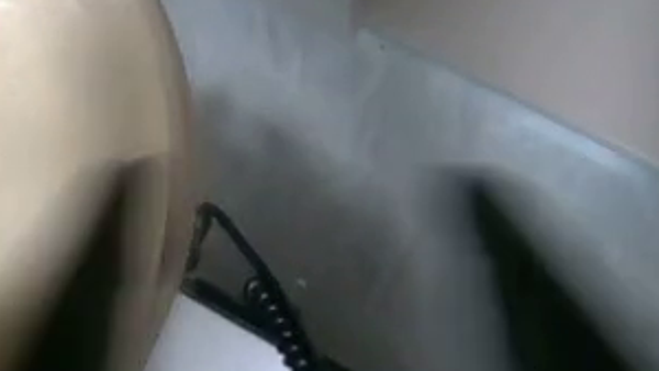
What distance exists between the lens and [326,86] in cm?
68.3

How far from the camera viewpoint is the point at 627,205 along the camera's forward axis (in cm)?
66.5

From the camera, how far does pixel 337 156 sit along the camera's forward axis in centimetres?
67.8

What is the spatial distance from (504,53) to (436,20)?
0.185ft

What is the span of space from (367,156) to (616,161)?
0.220 metres

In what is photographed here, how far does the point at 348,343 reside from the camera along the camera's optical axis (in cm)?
66.4

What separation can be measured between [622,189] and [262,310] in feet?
1.272

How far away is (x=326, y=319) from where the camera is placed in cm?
66.7

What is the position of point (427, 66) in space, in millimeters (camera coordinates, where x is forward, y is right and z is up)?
(684, 88, 110)

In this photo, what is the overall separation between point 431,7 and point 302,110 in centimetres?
17.3

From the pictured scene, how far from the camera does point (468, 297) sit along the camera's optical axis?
26.20 inches

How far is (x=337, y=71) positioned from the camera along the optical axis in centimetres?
68.4

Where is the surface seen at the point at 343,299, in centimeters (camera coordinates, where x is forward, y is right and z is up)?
(66.8, 1.1, -10.6)

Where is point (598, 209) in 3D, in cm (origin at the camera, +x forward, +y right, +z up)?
(66.6, 23.6, -2.2)

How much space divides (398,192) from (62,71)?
1.761 ft

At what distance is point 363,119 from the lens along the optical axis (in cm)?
68.0

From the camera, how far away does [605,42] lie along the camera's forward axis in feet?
1.812

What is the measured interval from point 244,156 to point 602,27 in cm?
32.1
